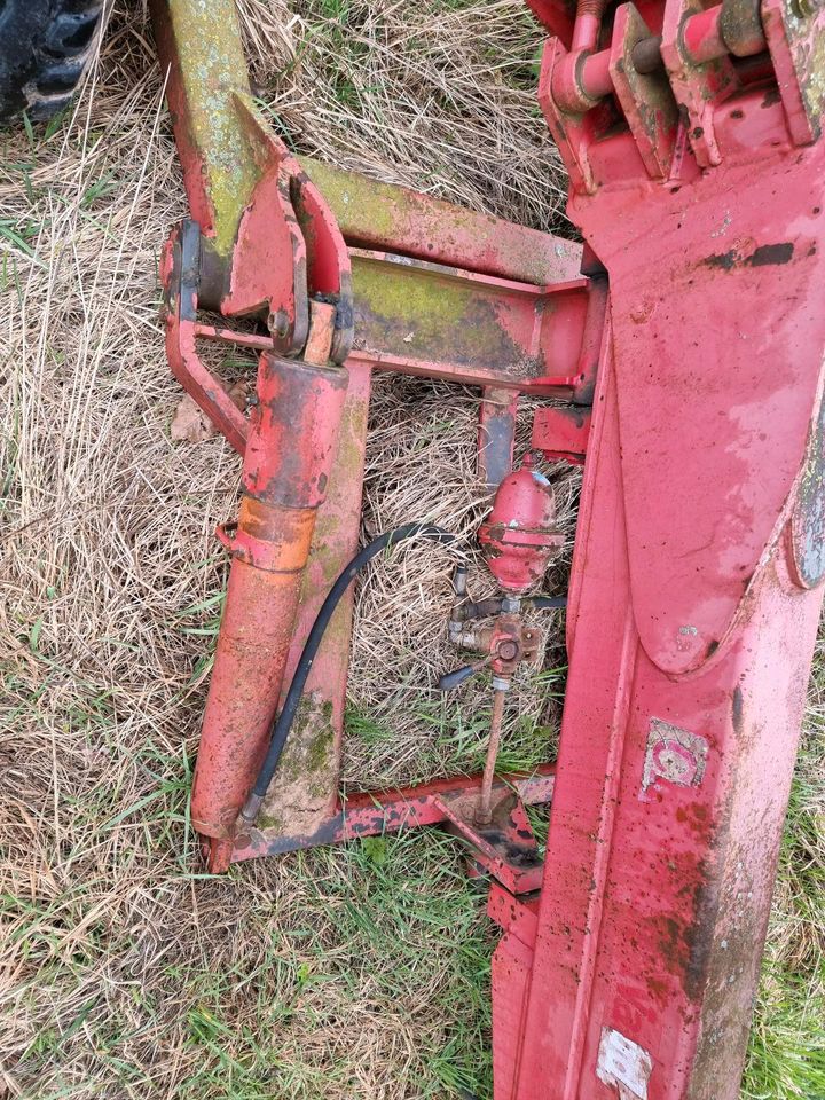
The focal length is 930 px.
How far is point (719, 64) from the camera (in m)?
0.987
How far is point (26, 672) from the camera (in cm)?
127.7
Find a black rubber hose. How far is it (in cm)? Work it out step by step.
Pixel: (312, 651)
Edge pixels: (241, 816), (403, 525)
Size in the image = sqrt((403 - 241)**2 + (816 - 525)**2) = 333 px
Physical size ~ 46.0 cm
Depth = focal length * physical size / size in the image = 930 * 46.0 / 333 = 128.5 cm
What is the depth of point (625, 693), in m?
1.067
